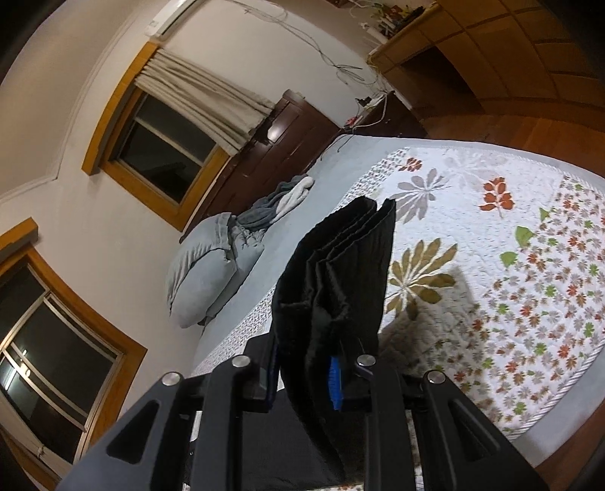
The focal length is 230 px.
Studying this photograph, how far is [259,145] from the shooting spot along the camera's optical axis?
1820 millimetres

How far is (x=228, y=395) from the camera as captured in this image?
0.188ft

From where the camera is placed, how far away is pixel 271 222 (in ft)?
5.155

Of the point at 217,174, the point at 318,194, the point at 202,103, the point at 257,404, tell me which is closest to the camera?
the point at 257,404

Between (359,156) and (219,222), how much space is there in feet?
3.207

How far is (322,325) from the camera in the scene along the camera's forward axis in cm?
9.0

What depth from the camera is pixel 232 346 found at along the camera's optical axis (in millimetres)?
922

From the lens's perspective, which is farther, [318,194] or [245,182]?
[245,182]

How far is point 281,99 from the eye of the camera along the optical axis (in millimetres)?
1663

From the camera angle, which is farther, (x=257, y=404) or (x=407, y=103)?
(x=407, y=103)

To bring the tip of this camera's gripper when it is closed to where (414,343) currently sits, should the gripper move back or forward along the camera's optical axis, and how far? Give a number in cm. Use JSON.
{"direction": "forward", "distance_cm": 12.1}

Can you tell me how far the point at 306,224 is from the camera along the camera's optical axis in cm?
102.7

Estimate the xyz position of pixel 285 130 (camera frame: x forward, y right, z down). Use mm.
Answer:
(1751, -133, -1062)

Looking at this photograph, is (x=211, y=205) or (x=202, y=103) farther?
(x=211, y=205)

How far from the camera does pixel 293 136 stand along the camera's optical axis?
5.774ft

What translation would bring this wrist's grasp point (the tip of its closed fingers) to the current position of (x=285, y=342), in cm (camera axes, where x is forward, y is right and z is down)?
(-3.8, -0.7, -0.1)

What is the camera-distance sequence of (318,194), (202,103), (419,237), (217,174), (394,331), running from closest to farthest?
(394,331) → (419,237) → (318,194) → (202,103) → (217,174)

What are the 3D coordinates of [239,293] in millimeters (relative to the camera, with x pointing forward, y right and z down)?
(1340, -367, 221)

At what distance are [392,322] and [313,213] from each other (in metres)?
0.786

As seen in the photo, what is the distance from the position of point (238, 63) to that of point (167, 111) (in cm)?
85.9

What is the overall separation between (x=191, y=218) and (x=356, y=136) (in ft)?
5.590

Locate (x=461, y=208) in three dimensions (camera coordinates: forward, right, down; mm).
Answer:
(310, 264, -79)

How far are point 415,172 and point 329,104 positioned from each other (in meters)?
1.660

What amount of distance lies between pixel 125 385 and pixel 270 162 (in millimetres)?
2206

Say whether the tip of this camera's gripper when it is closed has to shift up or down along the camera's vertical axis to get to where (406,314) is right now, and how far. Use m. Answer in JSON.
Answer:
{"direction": "down", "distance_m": 0.044}

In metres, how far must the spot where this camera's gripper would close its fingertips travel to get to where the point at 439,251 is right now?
0.278

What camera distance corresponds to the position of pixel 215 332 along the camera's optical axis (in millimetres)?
1251
